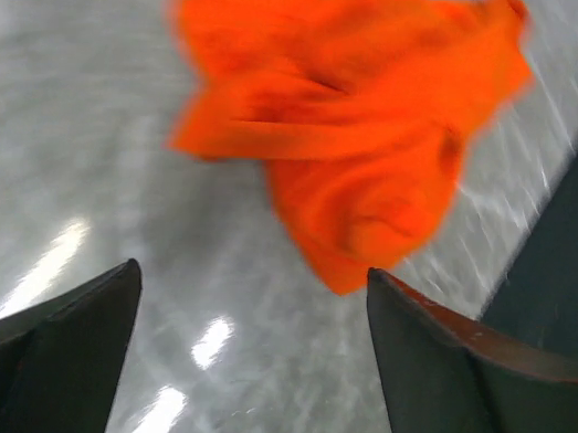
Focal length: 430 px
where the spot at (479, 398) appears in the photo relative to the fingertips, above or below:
below
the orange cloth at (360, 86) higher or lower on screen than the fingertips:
higher
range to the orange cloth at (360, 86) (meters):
0.266
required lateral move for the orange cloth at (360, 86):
right
